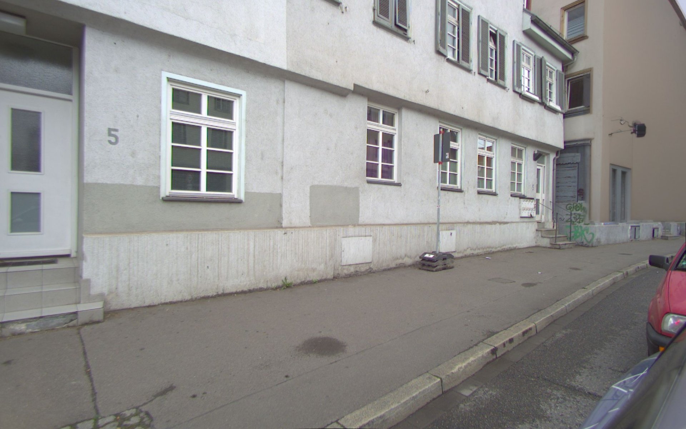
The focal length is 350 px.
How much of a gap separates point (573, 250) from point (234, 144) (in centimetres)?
1099

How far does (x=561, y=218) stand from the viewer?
14278 mm

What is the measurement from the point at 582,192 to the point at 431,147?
868 cm

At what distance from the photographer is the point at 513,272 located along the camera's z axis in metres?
7.47

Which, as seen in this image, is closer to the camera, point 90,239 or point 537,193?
point 90,239

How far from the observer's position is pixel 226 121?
5504 millimetres

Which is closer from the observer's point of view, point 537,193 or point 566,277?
point 566,277

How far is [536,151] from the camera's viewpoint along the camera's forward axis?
41.1ft

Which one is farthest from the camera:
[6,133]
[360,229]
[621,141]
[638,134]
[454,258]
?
[638,134]

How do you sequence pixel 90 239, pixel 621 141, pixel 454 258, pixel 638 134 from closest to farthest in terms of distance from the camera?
pixel 90 239 < pixel 454 258 < pixel 621 141 < pixel 638 134

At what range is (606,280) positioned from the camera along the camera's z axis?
22.9ft

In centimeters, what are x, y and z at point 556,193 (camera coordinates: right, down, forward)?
(835, -63, 1356)

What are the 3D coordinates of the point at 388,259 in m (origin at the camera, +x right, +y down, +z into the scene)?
(1.07, 1.01, 7.58)

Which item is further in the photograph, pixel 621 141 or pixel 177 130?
pixel 621 141

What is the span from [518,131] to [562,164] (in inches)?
185

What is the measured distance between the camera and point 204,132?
17.4ft

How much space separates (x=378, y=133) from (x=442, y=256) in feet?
9.58

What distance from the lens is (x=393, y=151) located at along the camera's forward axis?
320 inches

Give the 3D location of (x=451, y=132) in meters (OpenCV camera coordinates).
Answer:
(3.00, -1.99, 9.42)

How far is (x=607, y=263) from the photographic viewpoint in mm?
9044

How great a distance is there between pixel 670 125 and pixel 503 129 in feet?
38.2

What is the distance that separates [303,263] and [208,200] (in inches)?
75.1

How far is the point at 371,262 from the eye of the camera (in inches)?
285
